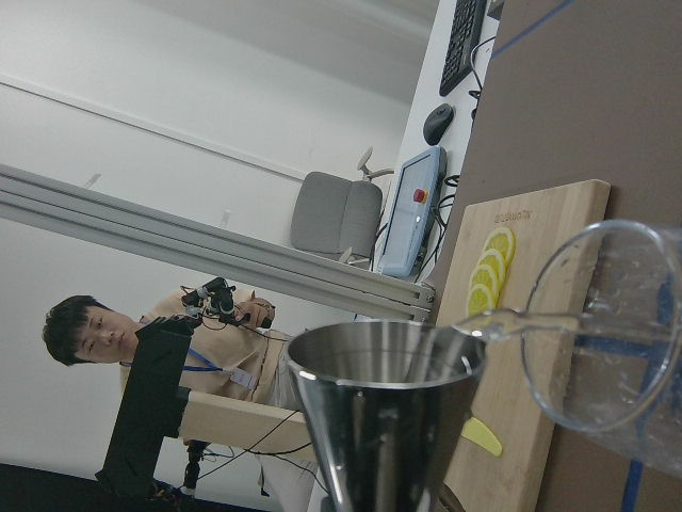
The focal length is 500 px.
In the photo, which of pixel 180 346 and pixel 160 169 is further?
pixel 160 169

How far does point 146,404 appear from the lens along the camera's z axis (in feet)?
3.943

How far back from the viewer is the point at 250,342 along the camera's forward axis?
1.749 meters

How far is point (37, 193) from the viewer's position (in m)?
0.595

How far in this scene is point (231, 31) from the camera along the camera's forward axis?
2598mm

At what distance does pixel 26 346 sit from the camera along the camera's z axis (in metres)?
2.300

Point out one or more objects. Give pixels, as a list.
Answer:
- jigger lip [384,369]
- glass [607,330]

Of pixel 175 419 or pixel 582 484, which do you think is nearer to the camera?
pixel 582 484

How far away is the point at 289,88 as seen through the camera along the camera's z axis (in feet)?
8.720

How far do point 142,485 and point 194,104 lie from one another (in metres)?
1.908

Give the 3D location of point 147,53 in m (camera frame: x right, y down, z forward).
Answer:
(-0.977, -1.032, 2.493)

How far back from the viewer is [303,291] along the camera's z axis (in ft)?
2.191

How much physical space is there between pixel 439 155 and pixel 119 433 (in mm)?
990

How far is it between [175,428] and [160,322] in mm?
263

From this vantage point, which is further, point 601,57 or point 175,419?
point 175,419

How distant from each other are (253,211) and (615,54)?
2.235 metres

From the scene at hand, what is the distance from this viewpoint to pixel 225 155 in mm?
2559

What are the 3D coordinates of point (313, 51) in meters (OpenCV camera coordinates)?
(-0.151, -1.126, 2.697)
